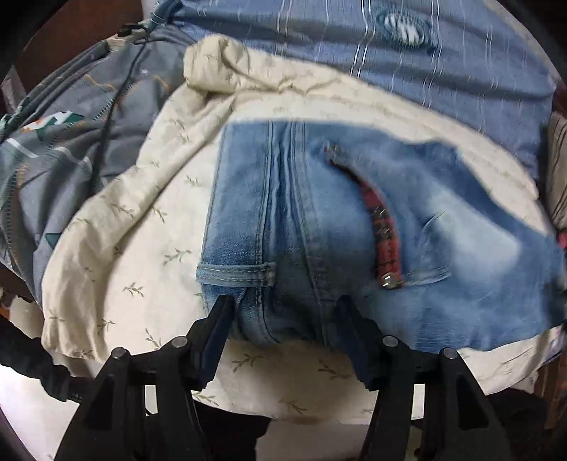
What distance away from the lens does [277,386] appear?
132mm

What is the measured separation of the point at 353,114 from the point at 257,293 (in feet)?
0.95

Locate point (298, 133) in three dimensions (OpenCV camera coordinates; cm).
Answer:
(1.2, -8.8, 15.8)

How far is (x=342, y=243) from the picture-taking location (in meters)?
0.13

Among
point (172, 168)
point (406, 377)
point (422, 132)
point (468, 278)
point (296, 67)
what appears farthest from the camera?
point (296, 67)

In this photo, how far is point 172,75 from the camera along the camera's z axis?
21.5 centimetres

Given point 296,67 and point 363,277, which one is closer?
point 363,277

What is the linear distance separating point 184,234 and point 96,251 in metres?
0.09

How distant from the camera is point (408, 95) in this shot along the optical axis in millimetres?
300

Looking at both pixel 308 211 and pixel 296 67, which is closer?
pixel 308 211

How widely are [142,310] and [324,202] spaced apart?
0.531ft

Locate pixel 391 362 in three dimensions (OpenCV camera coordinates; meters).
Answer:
(0.039, 0.042, 0.062)

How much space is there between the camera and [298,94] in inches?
11.49

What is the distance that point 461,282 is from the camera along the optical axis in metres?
0.15

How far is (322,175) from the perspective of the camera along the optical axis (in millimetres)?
146

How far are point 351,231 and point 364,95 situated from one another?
31.4 cm

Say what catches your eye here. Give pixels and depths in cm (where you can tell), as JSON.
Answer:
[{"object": "black cable", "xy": [110, 112]}, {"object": "blue plaid blanket", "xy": [390, 53]}, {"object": "red plaid lining strip", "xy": [385, 231], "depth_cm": 13.1}, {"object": "striped pillow", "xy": [558, 170]}, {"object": "grey patterned quilt", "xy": [71, 124]}, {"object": "cream sheet", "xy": [142, 248], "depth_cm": 16.6}]

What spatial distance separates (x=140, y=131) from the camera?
0.20 meters
